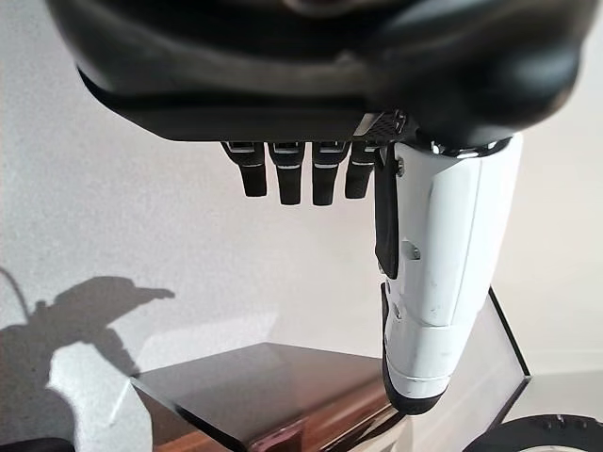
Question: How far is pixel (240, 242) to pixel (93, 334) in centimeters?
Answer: Around 31.8 centimeters.

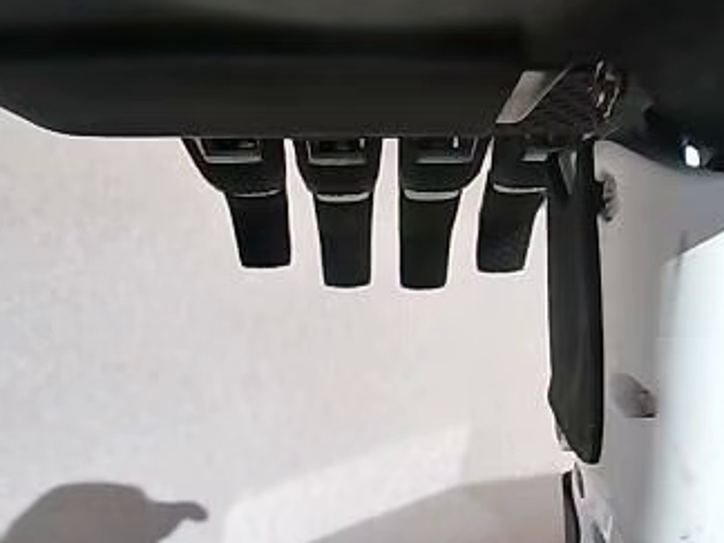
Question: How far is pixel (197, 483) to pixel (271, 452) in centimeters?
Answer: Around 7.3 centimeters.

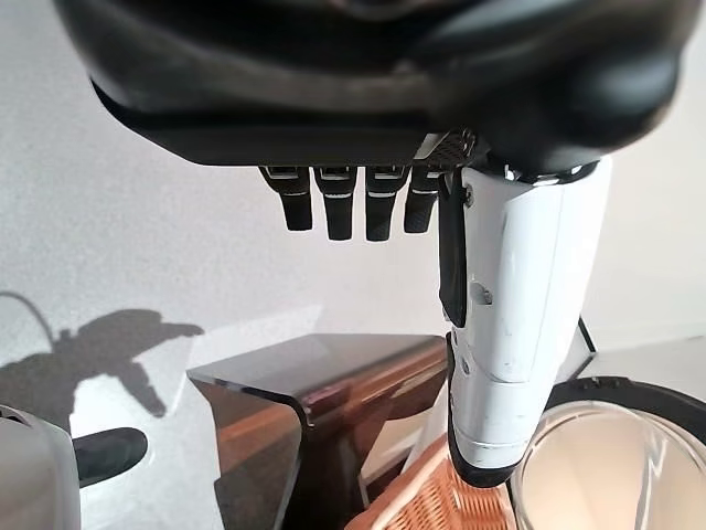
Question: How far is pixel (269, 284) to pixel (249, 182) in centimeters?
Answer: Around 22.8 centimeters.

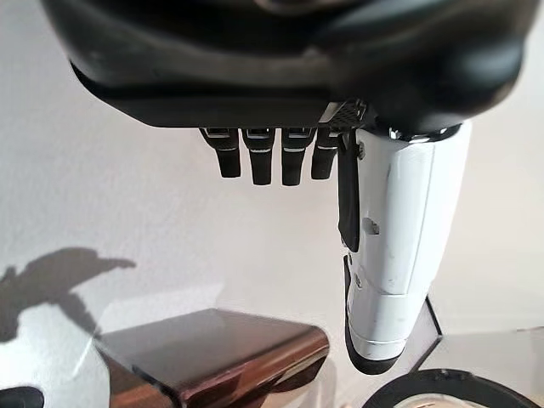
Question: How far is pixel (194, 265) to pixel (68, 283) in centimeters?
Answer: Around 25.8 centimeters.

